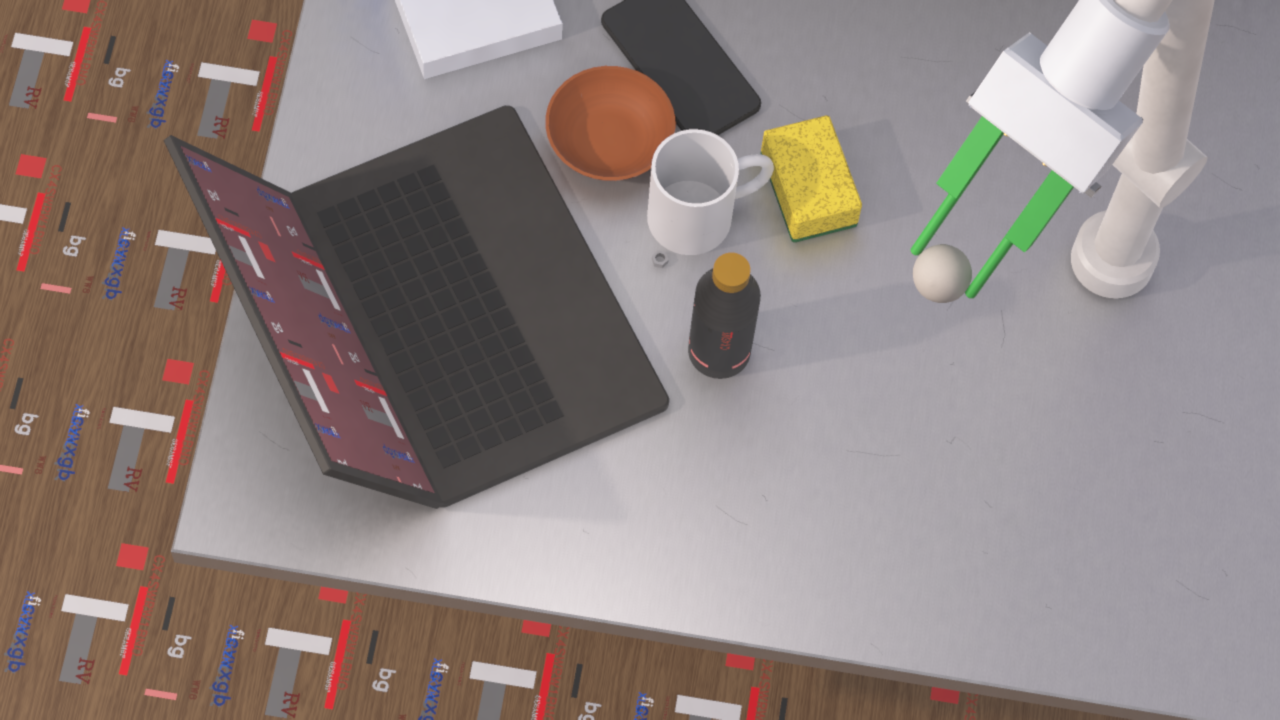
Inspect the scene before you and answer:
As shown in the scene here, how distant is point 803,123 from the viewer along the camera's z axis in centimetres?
249.6

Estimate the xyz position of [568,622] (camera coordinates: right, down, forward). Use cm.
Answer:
(-5.9, 21.7, 236.2)

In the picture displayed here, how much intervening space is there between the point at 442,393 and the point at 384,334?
74 millimetres

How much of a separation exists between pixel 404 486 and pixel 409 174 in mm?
320

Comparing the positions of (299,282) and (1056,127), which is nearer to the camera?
(1056,127)

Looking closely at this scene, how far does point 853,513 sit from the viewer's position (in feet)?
7.854

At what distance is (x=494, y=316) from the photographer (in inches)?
96.08

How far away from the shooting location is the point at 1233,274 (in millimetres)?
2498

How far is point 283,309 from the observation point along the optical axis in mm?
2300

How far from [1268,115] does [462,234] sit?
731mm

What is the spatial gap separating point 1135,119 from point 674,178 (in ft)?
2.000

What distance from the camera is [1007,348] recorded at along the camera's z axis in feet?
8.074

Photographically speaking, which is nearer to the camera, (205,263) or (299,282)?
(299,282)

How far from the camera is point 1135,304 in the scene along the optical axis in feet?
8.146

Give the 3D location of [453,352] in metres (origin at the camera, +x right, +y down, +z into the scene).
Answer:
(-0.158, -0.006, 2.427)

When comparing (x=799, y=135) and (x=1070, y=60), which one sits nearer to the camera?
(x=1070, y=60)

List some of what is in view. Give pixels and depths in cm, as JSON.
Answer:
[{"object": "bowl", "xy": [609, 122], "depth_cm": 253.1}, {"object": "ball", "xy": [942, 273], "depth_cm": 205.5}]

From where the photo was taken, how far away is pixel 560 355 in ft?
7.970
